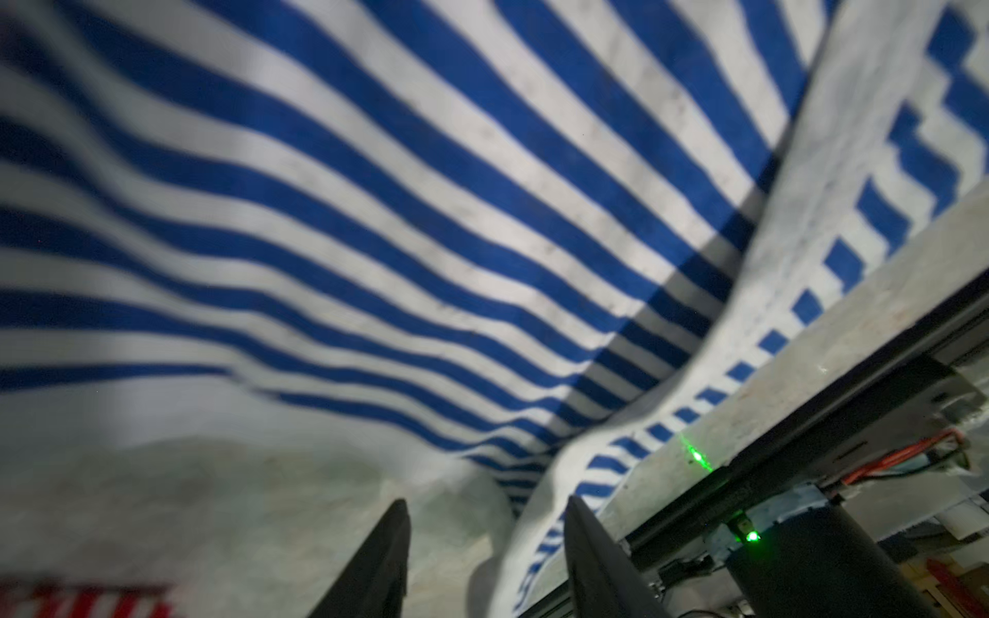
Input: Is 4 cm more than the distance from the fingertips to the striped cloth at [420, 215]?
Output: no
